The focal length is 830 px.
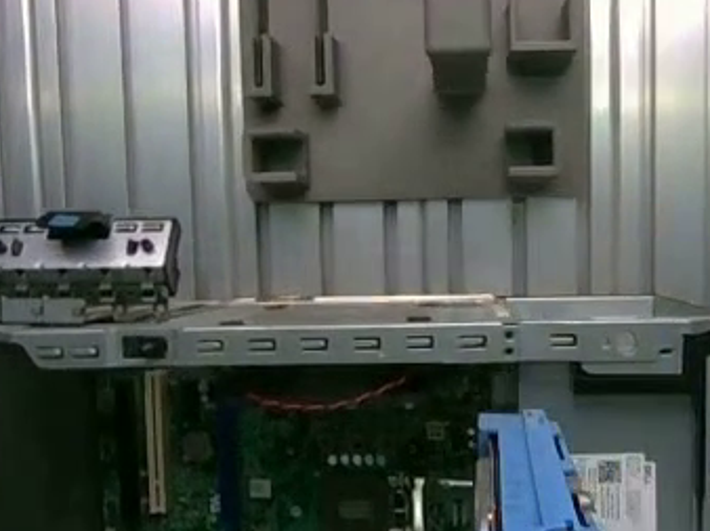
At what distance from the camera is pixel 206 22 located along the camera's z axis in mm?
533

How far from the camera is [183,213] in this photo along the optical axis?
0.539m

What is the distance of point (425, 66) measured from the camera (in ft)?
1.662

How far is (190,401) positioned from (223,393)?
21mm

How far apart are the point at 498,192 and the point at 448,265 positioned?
55mm

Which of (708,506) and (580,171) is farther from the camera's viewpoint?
(580,171)

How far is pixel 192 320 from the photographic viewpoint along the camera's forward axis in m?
0.398

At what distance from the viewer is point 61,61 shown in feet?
1.795

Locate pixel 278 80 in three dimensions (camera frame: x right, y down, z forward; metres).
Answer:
(-0.043, -0.109, 0.510)

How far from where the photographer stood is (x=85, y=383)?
0.515 metres

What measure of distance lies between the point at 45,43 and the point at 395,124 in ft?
0.730

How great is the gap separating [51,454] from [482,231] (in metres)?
0.272

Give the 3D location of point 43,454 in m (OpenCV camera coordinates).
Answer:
(-0.158, 0.097, 0.444)

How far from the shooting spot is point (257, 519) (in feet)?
1.701

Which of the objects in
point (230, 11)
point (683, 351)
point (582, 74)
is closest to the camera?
point (683, 351)

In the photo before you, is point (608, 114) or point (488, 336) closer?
point (488, 336)

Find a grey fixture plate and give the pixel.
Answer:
(410, 15)

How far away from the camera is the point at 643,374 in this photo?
34.3cm
